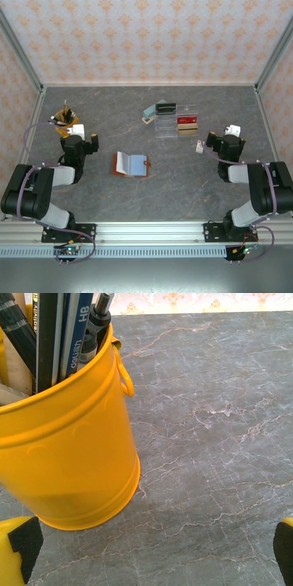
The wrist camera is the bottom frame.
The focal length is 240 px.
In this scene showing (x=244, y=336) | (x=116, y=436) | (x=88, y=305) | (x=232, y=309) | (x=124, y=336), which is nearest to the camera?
(x=88, y=305)

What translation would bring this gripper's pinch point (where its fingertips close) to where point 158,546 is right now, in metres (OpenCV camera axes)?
(0.004, 0.036, 0.066)

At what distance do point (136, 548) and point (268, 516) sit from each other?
93mm

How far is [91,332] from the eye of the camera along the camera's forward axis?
99mm

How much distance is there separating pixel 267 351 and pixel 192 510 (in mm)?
225

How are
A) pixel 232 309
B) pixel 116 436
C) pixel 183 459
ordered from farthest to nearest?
pixel 232 309
pixel 183 459
pixel 116 436

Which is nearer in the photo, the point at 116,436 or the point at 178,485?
the point at 116,436

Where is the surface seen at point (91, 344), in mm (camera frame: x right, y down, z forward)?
(-22, -38, 96)

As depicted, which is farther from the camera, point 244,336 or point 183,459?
point 244,336

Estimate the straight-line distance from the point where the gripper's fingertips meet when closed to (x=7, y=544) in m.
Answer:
0.051

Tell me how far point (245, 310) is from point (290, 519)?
38.2cm

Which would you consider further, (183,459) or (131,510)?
(183,459)

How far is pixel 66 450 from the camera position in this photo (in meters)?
0.112

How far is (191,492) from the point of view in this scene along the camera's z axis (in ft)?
0.592

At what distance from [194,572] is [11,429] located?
13.0 cm

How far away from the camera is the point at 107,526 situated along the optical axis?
171 mm

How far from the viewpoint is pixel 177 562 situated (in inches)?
5.95

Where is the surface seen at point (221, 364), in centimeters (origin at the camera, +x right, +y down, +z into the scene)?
(8.8, -8.8, 27.7)

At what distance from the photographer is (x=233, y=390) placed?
24.7 centimetres

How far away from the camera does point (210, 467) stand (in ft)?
0.630

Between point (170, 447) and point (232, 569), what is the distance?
4.06 inches

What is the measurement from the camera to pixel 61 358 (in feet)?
0.277

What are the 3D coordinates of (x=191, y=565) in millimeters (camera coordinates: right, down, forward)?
(28, 79, 149)

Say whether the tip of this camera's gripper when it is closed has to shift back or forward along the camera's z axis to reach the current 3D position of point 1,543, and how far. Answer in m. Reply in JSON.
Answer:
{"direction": "back", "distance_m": 0.021}

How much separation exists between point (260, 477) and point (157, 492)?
0.264 feet

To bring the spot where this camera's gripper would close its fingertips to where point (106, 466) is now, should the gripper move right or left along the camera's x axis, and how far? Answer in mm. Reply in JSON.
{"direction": "left", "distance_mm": 28}

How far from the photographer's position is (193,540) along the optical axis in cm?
15.8
